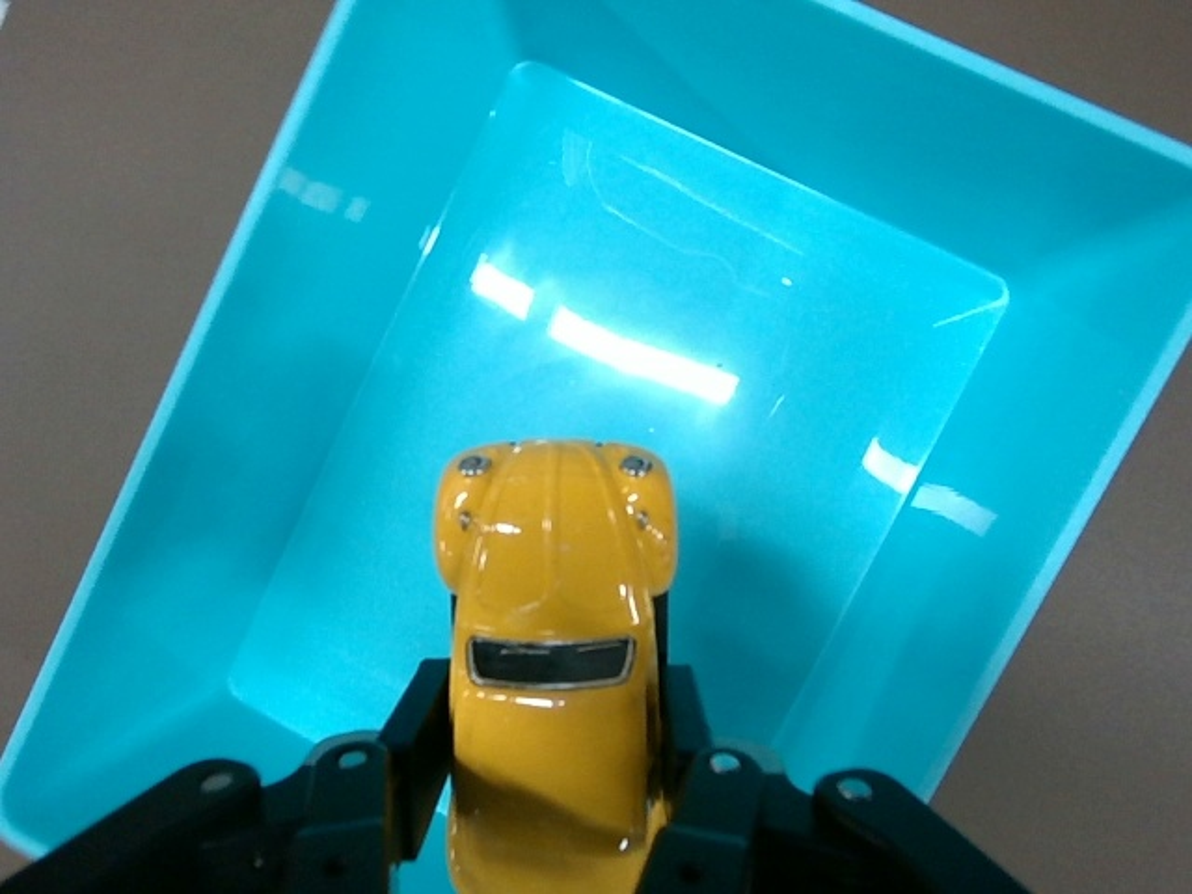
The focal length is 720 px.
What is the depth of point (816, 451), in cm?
28.9
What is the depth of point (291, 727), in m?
0.31
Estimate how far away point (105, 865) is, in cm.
9.1
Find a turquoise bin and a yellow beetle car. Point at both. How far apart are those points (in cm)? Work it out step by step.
Turquoise bin: pixel (792, 246), depth ~ 28.9 cm
Yellow beetle car: pixel (555, 550), depth ~ 13.4 cm
Gap in the image plane ~ 13.2 cm
Depth gap = 28.9 - 13.4 = 15.5 cm
Straight-line distance = sqrt(gap in the image plane**2 + depth gap**2) = sqrt(13.2**2 + 15.5**2) = 20.4 cm
